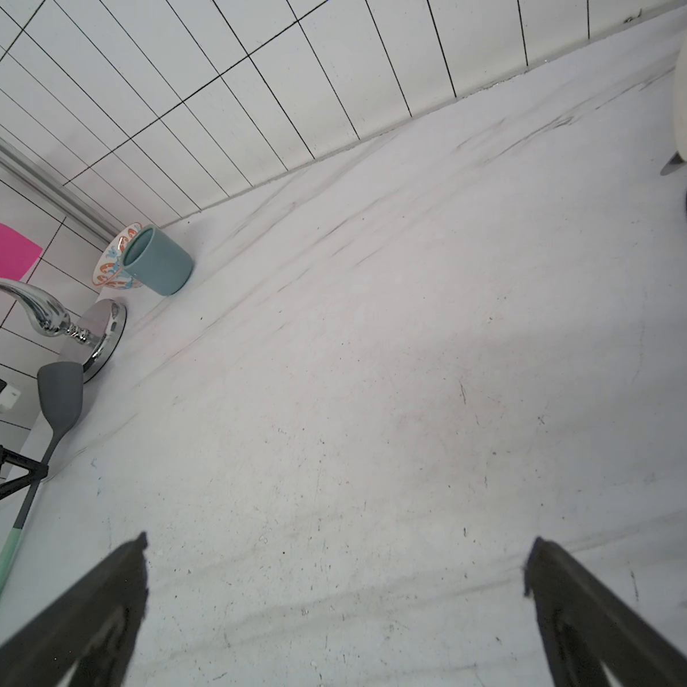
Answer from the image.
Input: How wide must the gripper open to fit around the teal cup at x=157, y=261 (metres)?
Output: Around 0.071 metres, I'd say.
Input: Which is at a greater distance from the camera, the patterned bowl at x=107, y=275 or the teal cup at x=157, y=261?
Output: The patterned bowl, it's more distant.
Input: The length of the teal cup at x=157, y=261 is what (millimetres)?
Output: Approximately 100 millimetres.
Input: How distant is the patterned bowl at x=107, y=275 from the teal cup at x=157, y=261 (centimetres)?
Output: The distance is about 18.4 centimetres.
